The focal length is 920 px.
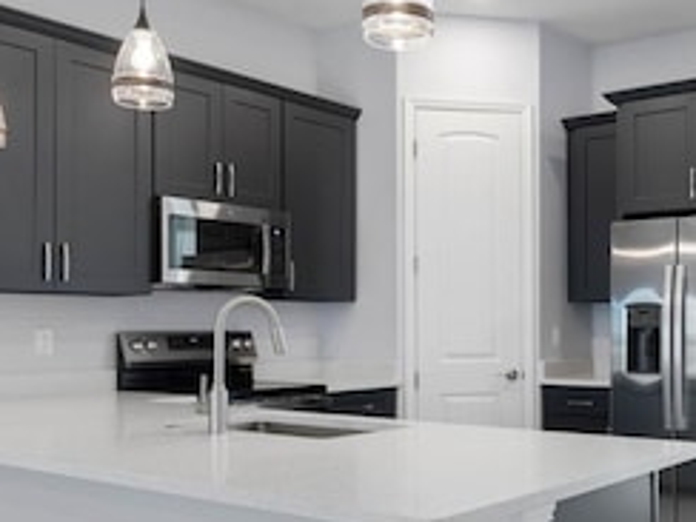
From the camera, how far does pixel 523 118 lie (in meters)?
5.17

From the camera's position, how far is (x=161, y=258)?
435cm

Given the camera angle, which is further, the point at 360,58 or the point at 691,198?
the point at 360,58

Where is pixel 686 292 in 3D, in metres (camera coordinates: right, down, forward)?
(1.68, 0.15, 4.35)

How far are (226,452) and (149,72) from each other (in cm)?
107

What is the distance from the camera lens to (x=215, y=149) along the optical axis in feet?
15.3

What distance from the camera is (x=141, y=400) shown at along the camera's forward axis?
3.89 metres

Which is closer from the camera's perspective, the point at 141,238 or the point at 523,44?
the point at 141,238

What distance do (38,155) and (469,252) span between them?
2249mm

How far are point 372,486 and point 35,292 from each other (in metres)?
2.56

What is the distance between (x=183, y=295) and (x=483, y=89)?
199cm

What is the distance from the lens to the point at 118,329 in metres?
4.58

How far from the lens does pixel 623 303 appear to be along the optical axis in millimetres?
4609

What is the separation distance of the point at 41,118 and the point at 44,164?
0.18 meters

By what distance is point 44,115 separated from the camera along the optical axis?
4.01 meters

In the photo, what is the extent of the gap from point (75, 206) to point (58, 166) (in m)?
0.17

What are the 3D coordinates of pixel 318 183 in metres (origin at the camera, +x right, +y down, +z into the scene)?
(-0.14, -0.41, 5.14)

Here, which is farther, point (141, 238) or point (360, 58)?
point (360, 58)

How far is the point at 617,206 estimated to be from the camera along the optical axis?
4847 millimetres

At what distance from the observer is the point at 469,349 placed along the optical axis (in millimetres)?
5036

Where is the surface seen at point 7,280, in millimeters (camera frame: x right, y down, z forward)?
(-1293, 91, 3833)
